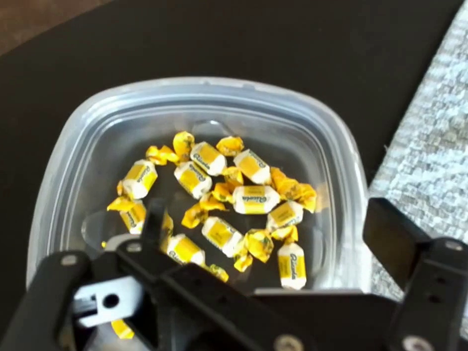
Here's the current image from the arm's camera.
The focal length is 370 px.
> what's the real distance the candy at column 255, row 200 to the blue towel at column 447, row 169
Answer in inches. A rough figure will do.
The distance is about 4 inches.
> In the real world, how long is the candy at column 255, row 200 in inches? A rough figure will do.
Probably 1 inch.
